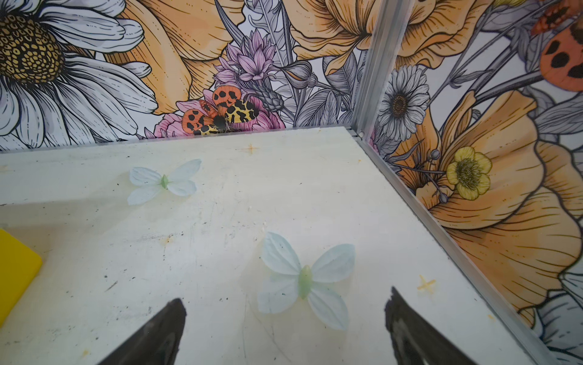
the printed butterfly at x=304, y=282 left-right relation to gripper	right
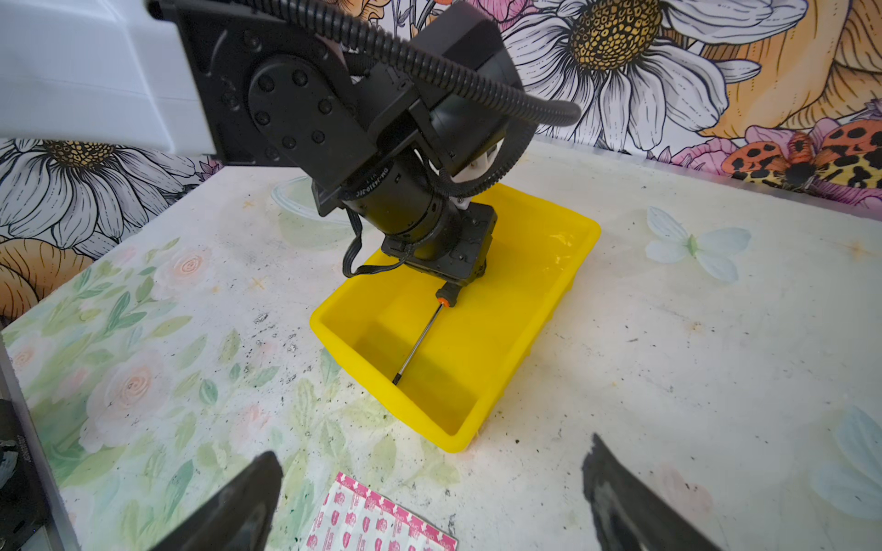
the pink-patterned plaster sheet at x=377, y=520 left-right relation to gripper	left
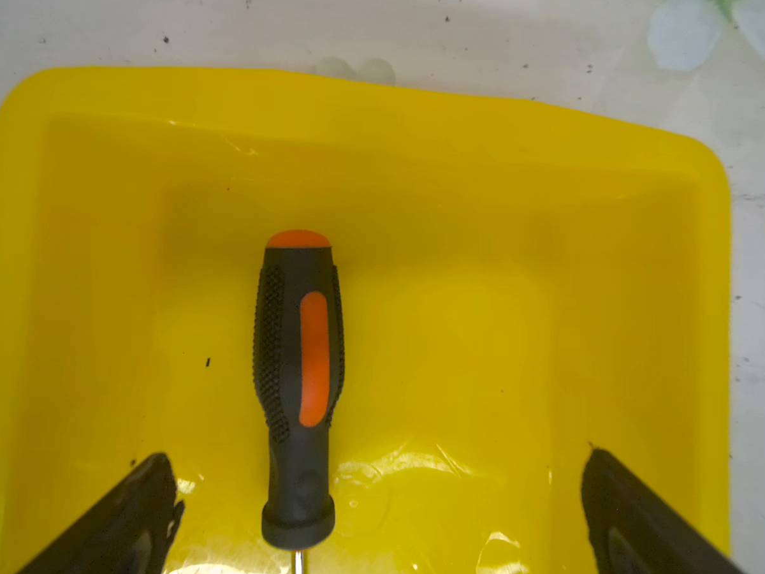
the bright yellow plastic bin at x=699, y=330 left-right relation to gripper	right
